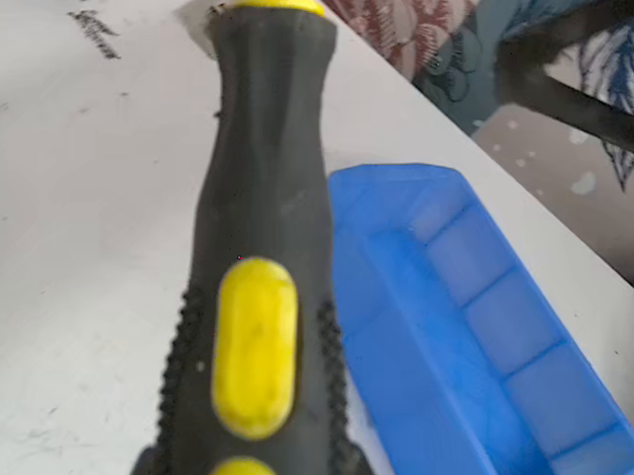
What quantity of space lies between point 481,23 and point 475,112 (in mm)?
94

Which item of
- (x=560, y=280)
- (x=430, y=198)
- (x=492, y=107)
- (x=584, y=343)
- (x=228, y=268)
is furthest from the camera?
(x=492, y=107)

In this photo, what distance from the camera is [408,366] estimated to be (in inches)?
13.68

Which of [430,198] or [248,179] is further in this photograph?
[430,198]

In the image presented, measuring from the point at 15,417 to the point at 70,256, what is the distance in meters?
0.078

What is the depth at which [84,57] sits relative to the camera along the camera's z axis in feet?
1.294

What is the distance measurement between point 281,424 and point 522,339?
1.251ft

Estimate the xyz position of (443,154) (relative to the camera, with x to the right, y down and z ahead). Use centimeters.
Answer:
(11.4, -7.5, 59.6)

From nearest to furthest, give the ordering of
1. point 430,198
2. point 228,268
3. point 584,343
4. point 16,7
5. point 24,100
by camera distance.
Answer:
point 228,268 < point 24,100 < point 16,7 < point 430,198 < point 584,343

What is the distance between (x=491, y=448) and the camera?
415mm

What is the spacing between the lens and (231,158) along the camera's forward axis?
8.5 cm

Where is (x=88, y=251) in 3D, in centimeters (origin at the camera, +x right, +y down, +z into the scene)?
(-11.8, 0.6, 32.3)

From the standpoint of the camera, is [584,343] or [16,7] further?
[584,343]

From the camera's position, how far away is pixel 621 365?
556mm

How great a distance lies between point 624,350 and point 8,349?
1.588 feet

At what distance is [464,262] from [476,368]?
0.064 metres

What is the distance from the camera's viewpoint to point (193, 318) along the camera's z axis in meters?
0.083

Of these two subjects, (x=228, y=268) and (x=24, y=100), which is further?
(x=24, y=100)

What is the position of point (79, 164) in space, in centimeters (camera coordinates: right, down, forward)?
(-13.5, -3.9, 34.8)

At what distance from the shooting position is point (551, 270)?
0.580 m

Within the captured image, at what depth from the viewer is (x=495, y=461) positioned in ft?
1.350

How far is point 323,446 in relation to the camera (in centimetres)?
8.1

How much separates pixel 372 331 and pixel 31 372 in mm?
175
